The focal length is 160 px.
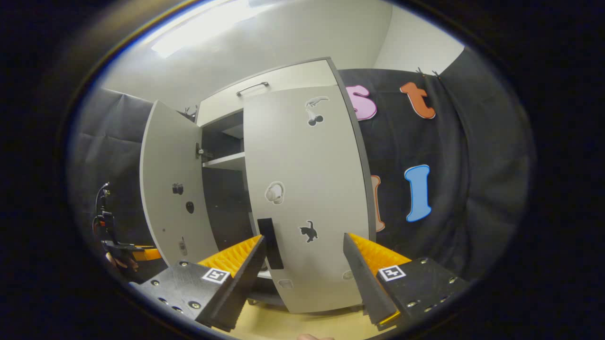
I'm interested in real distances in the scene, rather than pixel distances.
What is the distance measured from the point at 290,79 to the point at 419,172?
0.665 meters

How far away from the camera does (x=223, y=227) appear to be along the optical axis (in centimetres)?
48.4

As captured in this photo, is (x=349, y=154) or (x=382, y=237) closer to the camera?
(x=349, y=154)

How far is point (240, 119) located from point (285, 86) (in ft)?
0.674

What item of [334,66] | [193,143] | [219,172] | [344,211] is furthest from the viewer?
[219,172]

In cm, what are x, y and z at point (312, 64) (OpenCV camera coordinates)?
(3.1, -39.0, 37.8)

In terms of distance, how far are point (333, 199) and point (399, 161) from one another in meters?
0.469

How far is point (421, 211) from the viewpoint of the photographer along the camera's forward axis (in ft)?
1.727

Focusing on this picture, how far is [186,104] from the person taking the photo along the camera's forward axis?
1.309 meters

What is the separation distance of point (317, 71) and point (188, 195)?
580 millimetres

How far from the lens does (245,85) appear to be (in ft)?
1.387

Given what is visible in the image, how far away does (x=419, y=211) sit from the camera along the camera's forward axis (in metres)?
0.530

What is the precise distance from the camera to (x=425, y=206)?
521mm

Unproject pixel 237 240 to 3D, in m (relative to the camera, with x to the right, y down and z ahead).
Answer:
(-0.277, 0.337, 0.534)

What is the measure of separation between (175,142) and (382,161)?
77.8cm

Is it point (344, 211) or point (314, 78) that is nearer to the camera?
point (344, 211)

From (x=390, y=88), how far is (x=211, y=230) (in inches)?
42.47

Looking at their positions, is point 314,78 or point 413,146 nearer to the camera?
point 314,78

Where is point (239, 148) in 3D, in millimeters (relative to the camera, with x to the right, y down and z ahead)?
(-313, -122, 703)

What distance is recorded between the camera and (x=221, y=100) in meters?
0.437

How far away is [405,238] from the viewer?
54.6cm

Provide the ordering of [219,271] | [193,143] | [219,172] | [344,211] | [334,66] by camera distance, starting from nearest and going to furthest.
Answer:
[219,271] → [344,211] → [334,66] → [193,143] → [219,172]

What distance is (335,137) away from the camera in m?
0.308
